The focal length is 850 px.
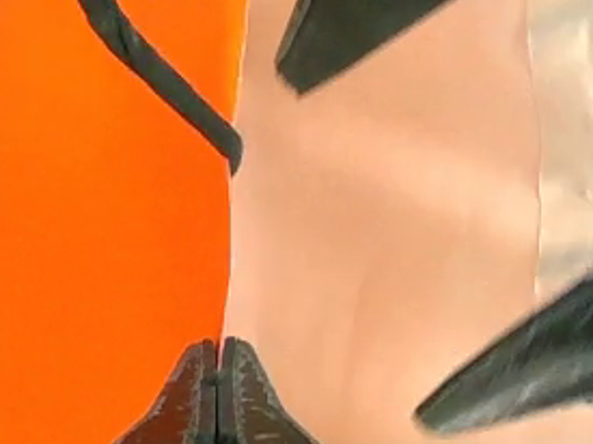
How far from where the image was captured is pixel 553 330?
0.434 ft

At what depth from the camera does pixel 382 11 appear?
0.20m

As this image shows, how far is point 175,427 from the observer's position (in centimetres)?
10.3

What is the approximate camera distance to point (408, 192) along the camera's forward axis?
318 mm

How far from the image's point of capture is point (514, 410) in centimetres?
14.9

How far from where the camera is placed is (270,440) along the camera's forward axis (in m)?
0.10

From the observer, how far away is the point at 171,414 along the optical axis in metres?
0.11

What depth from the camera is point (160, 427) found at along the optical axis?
4.06 inches

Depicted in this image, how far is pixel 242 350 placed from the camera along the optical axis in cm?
14.1
